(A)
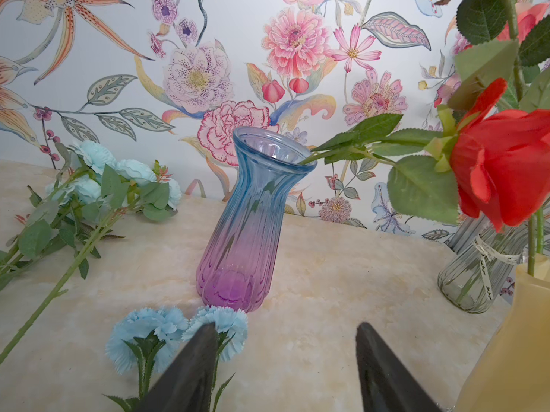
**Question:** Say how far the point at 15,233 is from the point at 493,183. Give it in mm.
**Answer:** about 514 millimetres

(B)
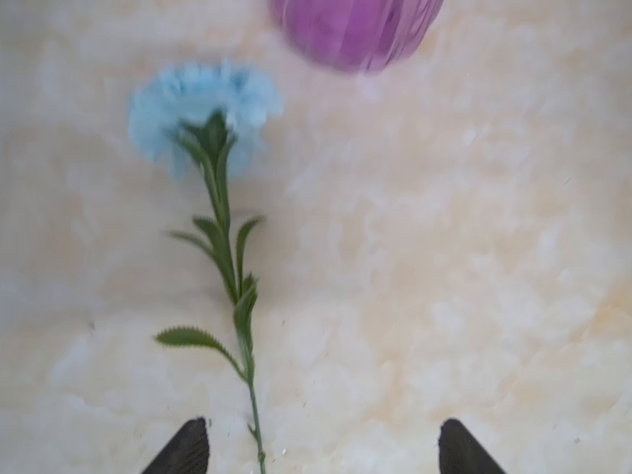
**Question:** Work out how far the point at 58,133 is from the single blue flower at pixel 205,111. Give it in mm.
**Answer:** about 100 millimetres

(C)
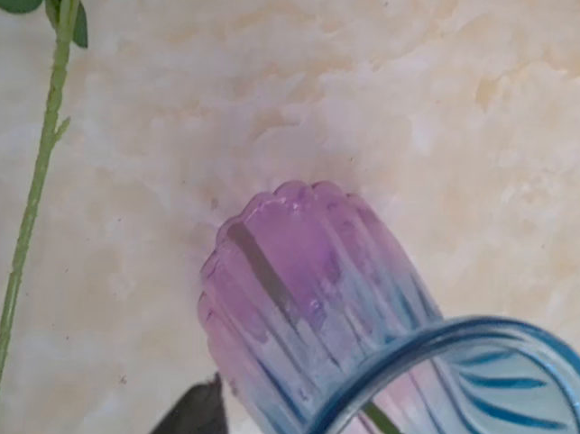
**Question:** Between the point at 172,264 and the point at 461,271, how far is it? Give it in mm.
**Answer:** about 172 millimetres

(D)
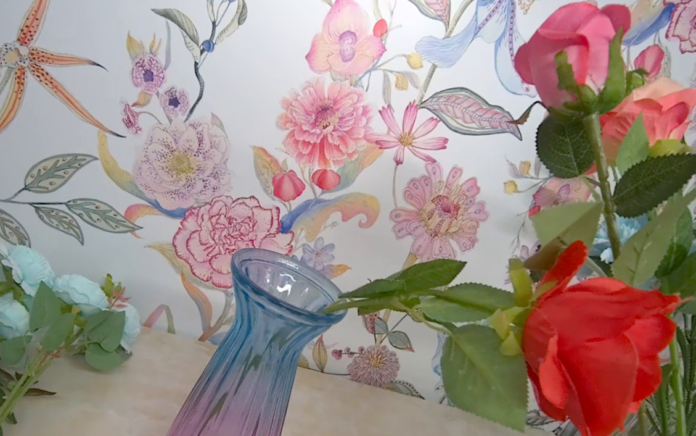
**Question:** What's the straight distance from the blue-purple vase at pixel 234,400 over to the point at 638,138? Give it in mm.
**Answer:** about 315 millimetres

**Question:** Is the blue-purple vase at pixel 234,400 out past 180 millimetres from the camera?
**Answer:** yep

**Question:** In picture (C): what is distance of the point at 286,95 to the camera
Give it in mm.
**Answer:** about 348 millimetres

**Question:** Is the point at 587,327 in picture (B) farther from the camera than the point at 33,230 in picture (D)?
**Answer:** nope

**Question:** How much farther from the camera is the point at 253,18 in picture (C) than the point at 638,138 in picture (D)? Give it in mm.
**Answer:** 54 millimetres

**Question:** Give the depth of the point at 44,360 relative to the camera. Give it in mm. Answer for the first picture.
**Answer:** about 252 millimetres

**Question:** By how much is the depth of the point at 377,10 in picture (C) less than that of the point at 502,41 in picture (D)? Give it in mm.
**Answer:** 249 millimetres

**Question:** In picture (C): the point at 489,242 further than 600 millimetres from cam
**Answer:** nope

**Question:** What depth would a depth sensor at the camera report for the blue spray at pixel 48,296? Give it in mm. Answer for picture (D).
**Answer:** about 373 millimetres

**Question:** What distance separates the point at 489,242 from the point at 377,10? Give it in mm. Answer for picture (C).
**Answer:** about 159 millimetres

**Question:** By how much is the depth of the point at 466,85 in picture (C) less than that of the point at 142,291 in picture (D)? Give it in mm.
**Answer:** 161 millimetres

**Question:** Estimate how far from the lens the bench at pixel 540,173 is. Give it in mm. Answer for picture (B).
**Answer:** about 234 millimetres

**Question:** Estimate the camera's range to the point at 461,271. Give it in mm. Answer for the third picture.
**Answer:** about 389 millimetres

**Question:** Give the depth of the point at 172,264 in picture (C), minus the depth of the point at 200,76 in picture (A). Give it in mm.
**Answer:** -91 millimetres

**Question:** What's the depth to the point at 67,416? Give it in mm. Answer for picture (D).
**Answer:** about 353 millimetres

